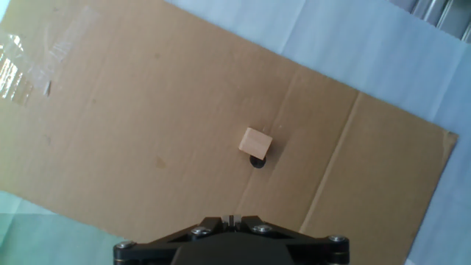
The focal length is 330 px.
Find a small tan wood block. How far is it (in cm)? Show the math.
Location: (255, 143)
Edges: (243, 138), (268, 149)
Size in the image = √((268 - 243)² + (149 - 138)²) = 27 px
True size ≈ 3.2 cm
Depth = focal length × true size / size in the image = 330 × 3.2 / 27 = 39.1 cm
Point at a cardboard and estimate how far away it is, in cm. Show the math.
Location: (121, 155)
Edges: (52, 82), (414, 237)
Size in the image = √((414 - 52)² + (237 - 82)²) = 394 px
True size ≈ 49.7 cm
Depth = focal length × true size / size in the image = 330 × 49.7 / 394 = 41.6 cm
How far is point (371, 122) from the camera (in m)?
0.43
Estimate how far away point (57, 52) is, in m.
0.40
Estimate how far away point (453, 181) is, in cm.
44.4
